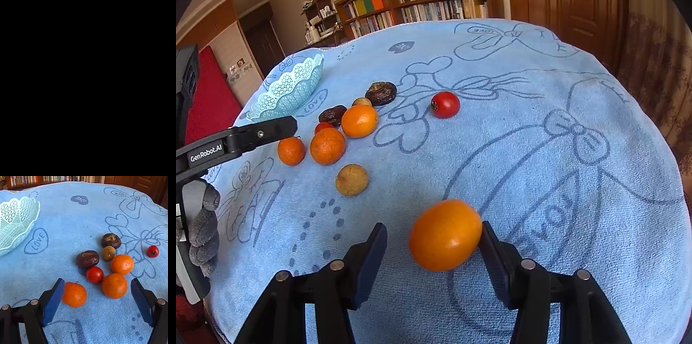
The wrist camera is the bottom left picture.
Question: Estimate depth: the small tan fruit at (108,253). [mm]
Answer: 201 millimeters

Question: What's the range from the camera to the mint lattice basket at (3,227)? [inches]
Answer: 9.1 inches

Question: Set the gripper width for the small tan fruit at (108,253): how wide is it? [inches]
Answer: 1.0 inches

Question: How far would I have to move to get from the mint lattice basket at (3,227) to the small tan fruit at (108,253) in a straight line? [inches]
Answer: 12.1 inches

